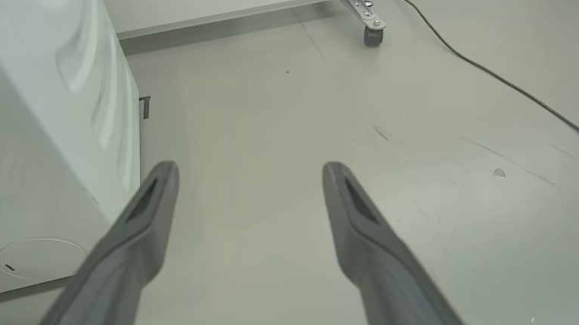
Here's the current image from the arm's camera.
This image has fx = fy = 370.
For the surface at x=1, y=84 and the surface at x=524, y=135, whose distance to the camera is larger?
surface at x=524, y=135
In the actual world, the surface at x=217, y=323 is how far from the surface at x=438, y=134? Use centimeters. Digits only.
50.9
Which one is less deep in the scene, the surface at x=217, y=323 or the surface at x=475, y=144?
surface at x=217, y=323
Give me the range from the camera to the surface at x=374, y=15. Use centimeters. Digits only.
91.6
